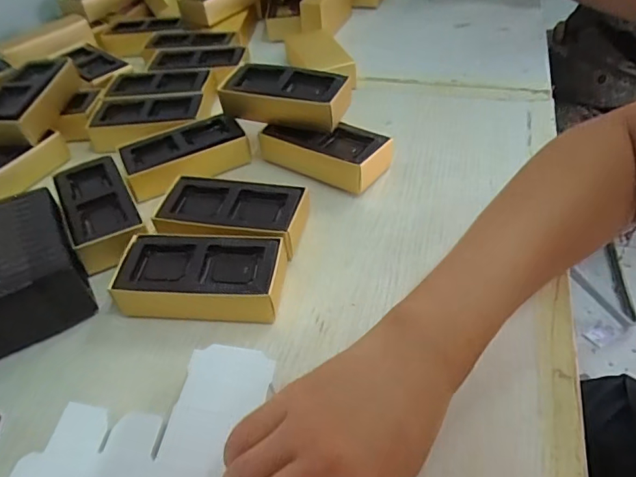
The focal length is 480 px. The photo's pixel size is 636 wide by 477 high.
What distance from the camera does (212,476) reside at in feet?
0.809

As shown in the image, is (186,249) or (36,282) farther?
(186,249)

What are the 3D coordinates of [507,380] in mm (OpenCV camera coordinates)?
(114, 86, 287)

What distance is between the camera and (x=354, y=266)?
1.198ft

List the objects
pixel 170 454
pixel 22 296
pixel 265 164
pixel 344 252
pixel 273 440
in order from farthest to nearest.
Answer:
1. pixel 265 164
2. pixel 344 252
3. pixel 22 296
4. pixel 170 454
5. pixel 273 440

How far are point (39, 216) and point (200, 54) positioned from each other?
1.038ft

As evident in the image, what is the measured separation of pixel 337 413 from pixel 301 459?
0.024 m

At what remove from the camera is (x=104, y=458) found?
25.7cm

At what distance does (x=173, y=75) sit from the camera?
0.544 meters

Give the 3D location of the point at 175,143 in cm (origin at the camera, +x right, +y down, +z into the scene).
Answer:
(-13.6, -9.0, 45.5)

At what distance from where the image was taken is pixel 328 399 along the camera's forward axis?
0.213m

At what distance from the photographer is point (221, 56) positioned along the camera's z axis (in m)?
0.581

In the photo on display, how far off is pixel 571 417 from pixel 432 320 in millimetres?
118

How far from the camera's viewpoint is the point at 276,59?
2.225 feet

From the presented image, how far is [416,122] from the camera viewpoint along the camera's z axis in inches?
20.12

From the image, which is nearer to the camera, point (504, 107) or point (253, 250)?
point (253, 250)

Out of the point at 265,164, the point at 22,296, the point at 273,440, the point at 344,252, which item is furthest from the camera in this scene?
the point at 265,164

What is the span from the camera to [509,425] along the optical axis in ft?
0.887

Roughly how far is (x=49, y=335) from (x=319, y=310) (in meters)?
0.192

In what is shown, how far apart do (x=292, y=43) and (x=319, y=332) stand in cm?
40.2

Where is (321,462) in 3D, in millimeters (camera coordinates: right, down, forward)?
(1, 90, 191)

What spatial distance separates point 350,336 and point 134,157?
27.0 centimetres

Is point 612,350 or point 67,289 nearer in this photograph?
point 67,289
